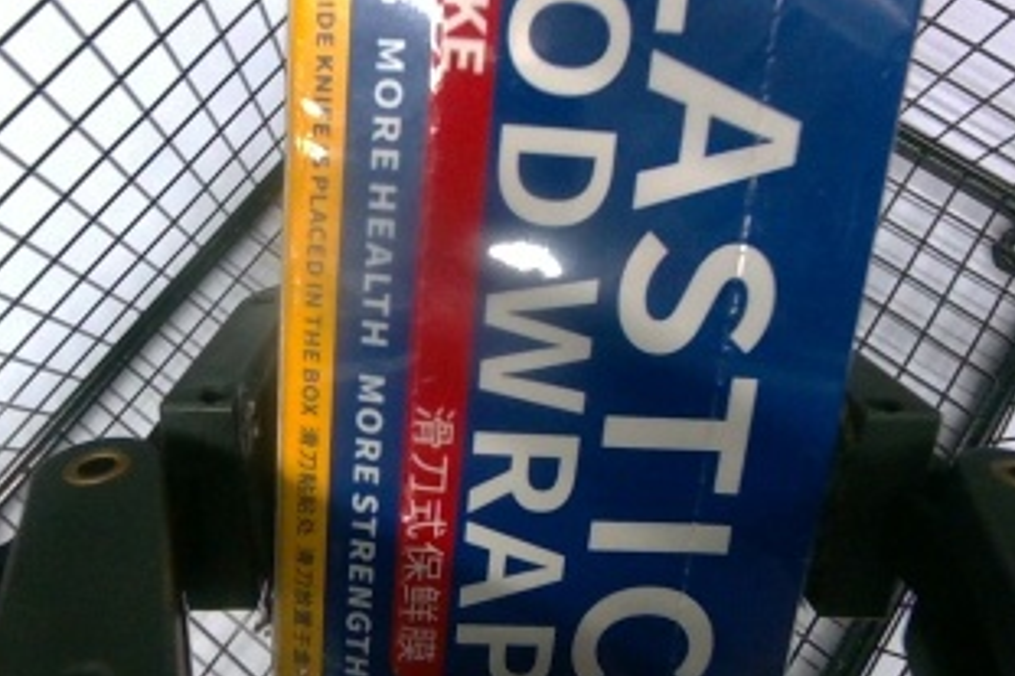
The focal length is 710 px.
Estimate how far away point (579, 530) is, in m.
0.056
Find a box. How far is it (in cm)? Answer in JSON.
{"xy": [595, 86], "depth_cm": 4.8}
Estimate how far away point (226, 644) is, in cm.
18.2
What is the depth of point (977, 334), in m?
0.197
